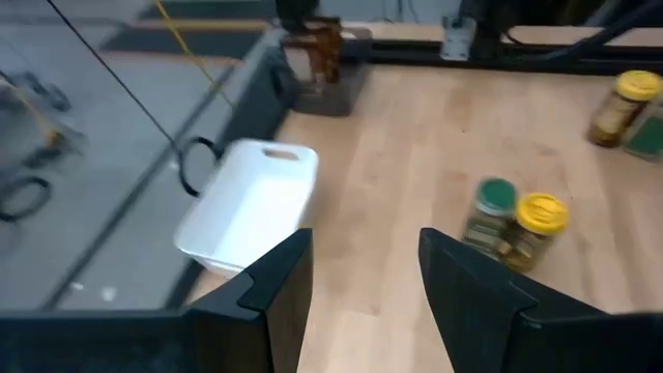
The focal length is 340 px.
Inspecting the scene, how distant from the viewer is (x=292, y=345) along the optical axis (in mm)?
80

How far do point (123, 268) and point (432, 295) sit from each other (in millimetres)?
1720

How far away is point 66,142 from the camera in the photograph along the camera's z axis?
2.121m

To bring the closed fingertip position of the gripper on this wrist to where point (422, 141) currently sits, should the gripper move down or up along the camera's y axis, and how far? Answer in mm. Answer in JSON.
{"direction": "up", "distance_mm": 104}

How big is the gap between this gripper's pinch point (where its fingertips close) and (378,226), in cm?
38.5

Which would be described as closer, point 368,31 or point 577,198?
point 577,198

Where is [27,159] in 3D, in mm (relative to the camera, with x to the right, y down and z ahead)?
(-1869, -189, 2024)

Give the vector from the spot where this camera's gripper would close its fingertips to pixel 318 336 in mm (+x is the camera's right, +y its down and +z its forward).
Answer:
(-29, 158, 296)

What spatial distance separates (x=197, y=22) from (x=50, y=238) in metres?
2.185

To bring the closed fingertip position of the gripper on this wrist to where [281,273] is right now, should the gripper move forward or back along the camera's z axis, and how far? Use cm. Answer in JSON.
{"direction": "back", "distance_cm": 3.6}

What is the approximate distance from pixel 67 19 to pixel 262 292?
15.423 ft

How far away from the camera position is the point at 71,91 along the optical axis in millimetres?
2515

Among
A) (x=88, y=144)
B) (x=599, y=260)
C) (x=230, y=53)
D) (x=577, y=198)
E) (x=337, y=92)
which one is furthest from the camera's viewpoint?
(x=230, y=53)

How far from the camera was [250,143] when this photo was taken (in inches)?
20.20

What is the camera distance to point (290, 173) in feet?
1.785

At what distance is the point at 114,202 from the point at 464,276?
2.042m

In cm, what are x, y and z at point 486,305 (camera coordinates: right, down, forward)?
(3.0, 2.3, 6.6)

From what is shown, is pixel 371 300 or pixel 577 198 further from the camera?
pixel 577 198

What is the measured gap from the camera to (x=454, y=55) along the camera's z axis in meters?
0.698

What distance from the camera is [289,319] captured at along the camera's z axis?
0.075 m

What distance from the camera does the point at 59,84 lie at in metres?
2.603

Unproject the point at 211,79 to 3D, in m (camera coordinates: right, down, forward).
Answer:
(-0.859, -0.778, 2.349)

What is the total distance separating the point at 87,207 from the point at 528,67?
2033 millimetres

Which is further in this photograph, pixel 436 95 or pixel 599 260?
pixel 436 95

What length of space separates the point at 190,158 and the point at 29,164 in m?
1.194

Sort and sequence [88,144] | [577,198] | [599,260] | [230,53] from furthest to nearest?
[230,53] → [88,144] → [577,198] → [599,260]

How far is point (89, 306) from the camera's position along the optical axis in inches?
54.69
